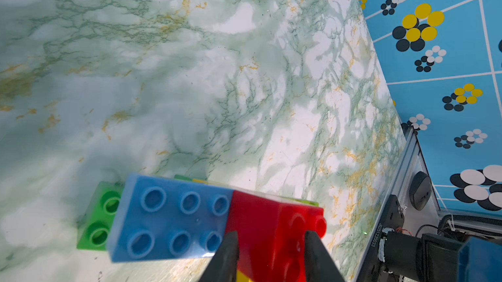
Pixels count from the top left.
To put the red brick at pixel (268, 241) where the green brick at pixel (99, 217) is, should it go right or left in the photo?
left

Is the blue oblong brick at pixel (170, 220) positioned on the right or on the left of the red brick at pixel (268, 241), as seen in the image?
left

